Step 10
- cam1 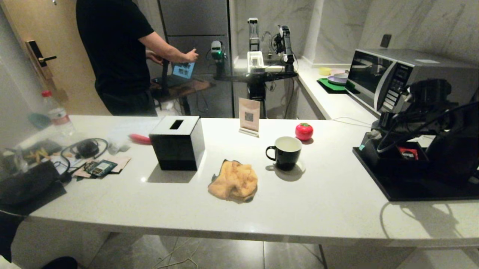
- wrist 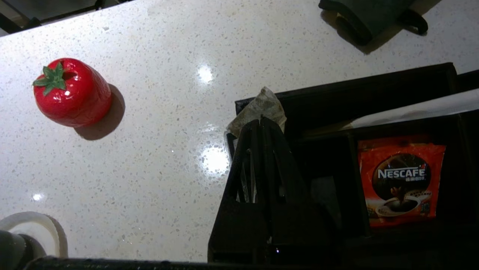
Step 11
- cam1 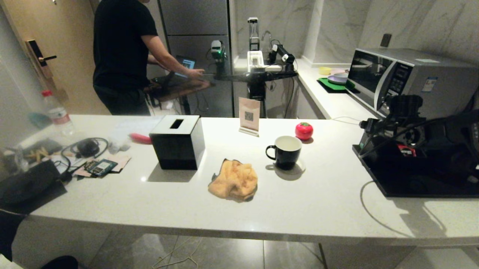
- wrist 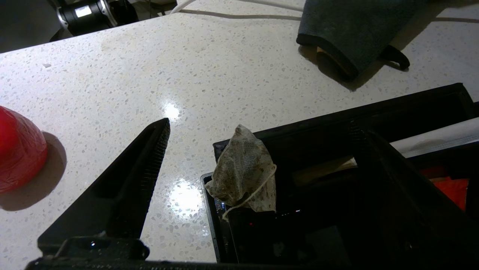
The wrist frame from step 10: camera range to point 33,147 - 32.1 centimeters
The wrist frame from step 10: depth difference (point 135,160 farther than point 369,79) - 10.8 centimeters
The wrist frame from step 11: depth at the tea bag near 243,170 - 12.7 centimeters
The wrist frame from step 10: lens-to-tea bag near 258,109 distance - 17.6 centimeters
